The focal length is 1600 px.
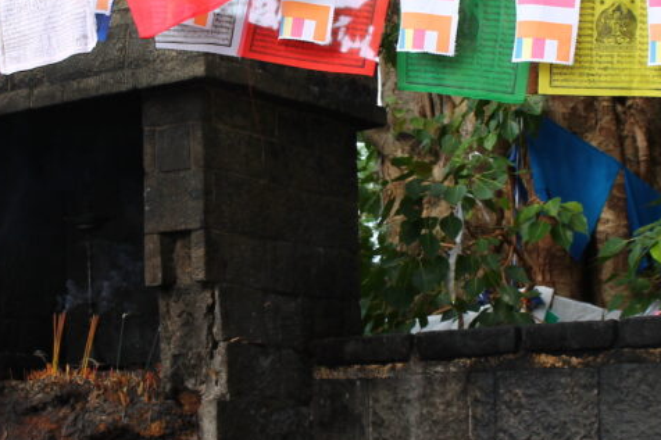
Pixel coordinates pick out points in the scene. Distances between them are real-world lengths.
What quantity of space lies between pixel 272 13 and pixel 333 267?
1133 mm

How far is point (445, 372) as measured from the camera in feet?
19.2

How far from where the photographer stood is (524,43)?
18.8 feet

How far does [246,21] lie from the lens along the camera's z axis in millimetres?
5921

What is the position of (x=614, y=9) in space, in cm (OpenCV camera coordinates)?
(102, -76, 575)

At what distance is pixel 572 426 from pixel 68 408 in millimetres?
2016

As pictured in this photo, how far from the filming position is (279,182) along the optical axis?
6263 millimetres

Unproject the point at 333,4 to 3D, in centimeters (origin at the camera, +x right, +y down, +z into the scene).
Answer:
(1, -80, 593)

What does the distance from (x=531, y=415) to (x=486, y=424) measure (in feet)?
0.58

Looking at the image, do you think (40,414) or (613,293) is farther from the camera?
(613,293)

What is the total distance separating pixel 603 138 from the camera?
323 inches

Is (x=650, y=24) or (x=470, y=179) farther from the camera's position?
(x=470, y=179)

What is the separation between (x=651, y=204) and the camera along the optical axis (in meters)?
7.80

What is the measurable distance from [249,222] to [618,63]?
150 centimetres

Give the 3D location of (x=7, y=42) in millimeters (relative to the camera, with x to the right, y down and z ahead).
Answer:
(-1230, -677, 6063)

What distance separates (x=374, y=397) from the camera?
237 inches

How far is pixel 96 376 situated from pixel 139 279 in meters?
0.88

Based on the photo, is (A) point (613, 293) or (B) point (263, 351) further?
(A) point (613, 293)

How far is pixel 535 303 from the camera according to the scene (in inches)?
291

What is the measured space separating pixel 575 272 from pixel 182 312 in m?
2.68

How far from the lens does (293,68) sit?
627 centimetres
